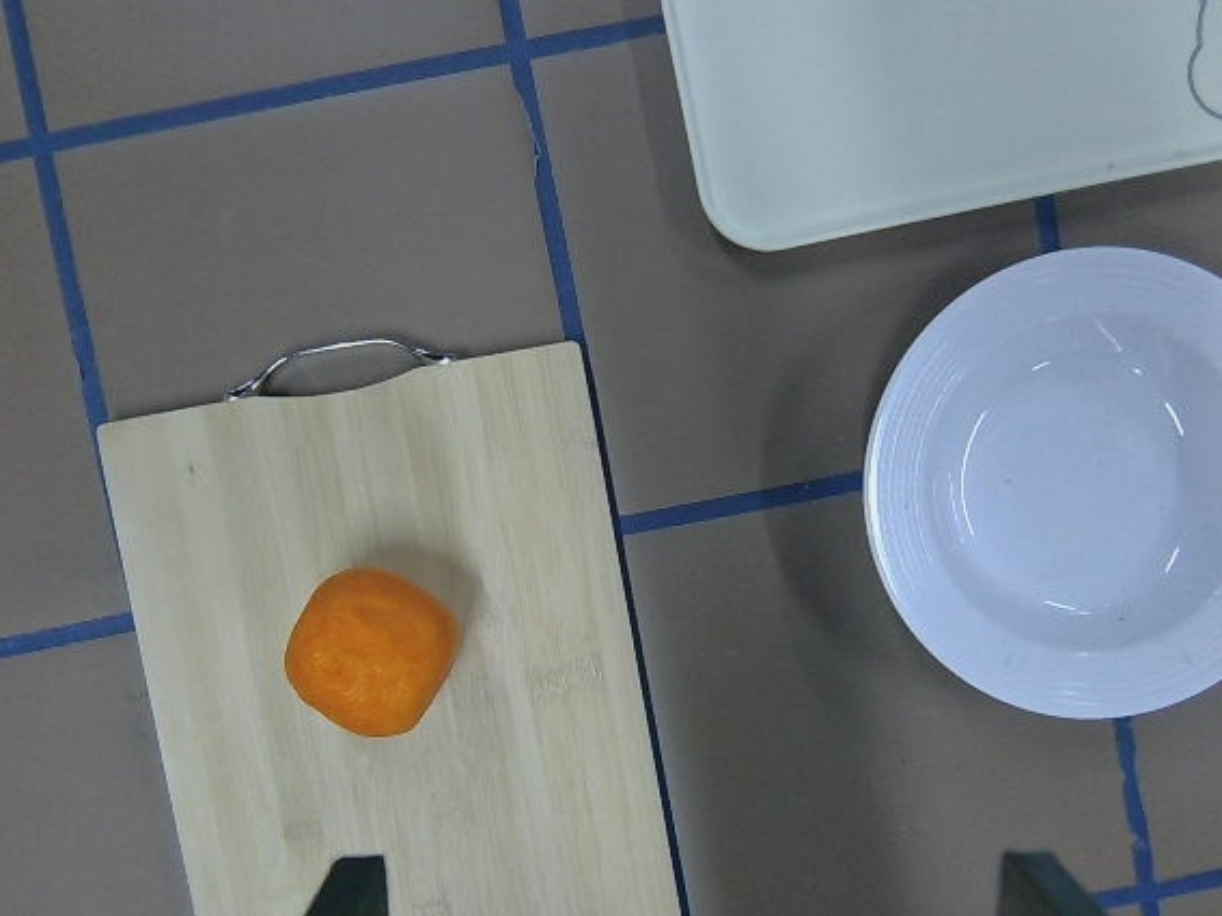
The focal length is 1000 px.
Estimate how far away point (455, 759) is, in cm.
50.3
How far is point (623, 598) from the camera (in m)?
0.500
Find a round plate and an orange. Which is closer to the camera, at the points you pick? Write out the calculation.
Round plate: at (1078, 464), depth ≈ 49.9 cm
Orange: at (373, 641), depth ≈ 43.2 cm
Comparison: 43.2 < 49.9
Closer: orange
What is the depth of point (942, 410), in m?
0.475
